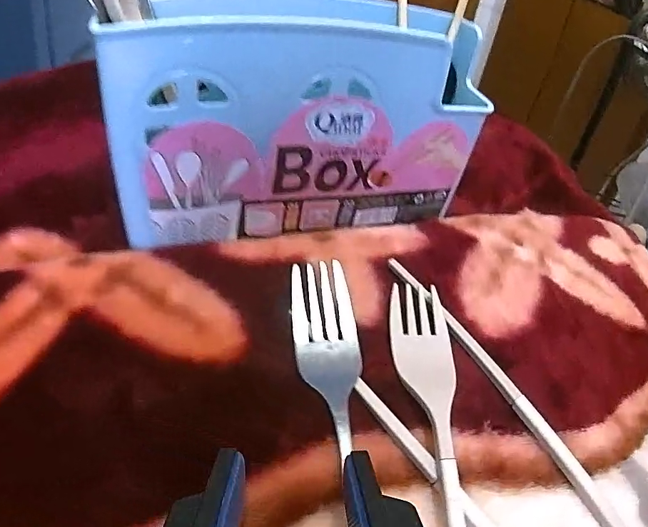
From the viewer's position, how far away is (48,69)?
382 millimetres

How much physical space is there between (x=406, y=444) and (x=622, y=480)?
0.110 metres

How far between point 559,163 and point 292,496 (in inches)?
14.27

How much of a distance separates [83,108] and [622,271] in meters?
0.423

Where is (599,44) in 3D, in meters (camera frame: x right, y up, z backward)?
(0.576, 0.494, -0.715)

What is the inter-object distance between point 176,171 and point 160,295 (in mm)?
54

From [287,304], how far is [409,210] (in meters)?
0.101

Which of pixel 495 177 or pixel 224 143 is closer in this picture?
pixel 224 143

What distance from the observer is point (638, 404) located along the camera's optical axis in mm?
177

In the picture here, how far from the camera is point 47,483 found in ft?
0.369

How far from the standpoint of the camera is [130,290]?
177mm

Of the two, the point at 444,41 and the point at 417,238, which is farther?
the point at 417,238

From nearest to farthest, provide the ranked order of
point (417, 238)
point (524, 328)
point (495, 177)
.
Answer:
1. point (524, 328)
2. point (417, 238)
3. point (495, 177)

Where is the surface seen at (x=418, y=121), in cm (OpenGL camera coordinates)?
(4.5, 6.9, -20.1)

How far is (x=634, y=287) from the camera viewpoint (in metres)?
0.250

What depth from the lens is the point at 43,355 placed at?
147 mm

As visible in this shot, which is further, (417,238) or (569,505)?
(417,238)

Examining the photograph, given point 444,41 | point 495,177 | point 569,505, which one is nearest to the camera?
point 569,505

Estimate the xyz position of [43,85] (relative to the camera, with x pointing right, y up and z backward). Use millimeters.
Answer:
(-267, 192, -348)

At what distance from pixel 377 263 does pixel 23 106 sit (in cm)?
34.3

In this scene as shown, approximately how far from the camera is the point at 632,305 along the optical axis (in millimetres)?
235

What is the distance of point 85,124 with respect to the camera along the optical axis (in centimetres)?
28.7

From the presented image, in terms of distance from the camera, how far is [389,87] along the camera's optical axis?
0.594 ft
